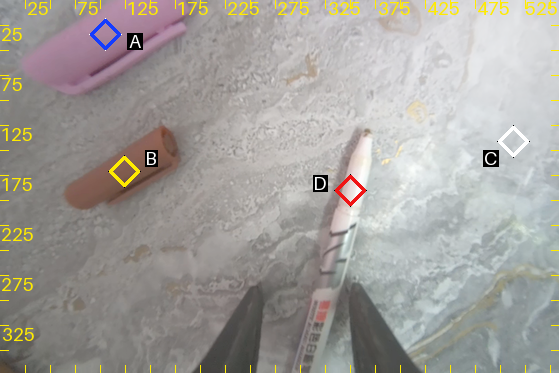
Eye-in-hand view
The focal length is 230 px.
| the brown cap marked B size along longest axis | 0.04 meters |
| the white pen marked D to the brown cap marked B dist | 0.08 meters |
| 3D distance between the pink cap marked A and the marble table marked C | 0.16 meters |
